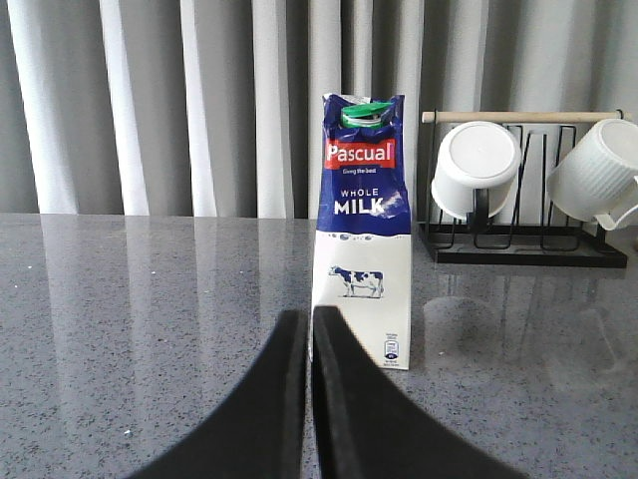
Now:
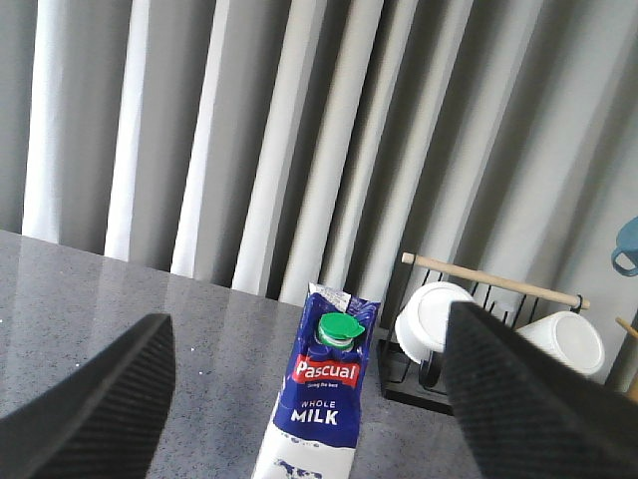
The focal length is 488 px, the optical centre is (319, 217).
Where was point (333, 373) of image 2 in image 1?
[368, 157]
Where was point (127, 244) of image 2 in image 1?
[144, 198]
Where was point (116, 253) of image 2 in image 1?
[136, 210]
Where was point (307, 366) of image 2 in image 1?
[338, 149]
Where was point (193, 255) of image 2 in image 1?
[212, 190]
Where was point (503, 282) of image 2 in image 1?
[535, 116]
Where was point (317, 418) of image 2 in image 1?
[362, 209]
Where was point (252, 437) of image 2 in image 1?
[306, 305]
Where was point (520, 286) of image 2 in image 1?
[554, 115]
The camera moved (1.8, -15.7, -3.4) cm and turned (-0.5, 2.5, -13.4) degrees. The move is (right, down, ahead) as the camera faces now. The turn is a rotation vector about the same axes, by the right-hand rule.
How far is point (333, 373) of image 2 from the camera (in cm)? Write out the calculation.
In image 1: (368, 157)
Lens distortion: small
With the camera's turn undone = (368, 157) rotated by (0.5, -2.5, 13.4) degrees = (360, 163)
Parallax in y = 163 - 373 = -210 px
Pixels from centre = 163 - 217 = -54 px
Depth = (focal length · move down - pixels from centre · move ahead) / parallax = (488 · (-15.7) - (-54) · (-3.4)) / (-210) = (-7661.6 - 183.6) / (-210) = -7845.2 / (-210) = 37.4 cm
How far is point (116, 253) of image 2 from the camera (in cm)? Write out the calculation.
In image 1: (136, 210)
Lens distortion: small
With the camera's turn undone = (136, 210) rotated by (0.5, -2.5, 13.4) degrees = (119, 160)
Parallax in y = 160 - 253 = -93 px
Pixels from centre = 160 - 217 = -57 px
Depth = (focal length · move down - pixels from centre · move ahead) / parallax = (488 · (-15.7) - (-57) · (-3.4)) / (-93) = (-7661.6 - 193.8) / (-93) = -7855.4 / (-93) = 84.5 cm
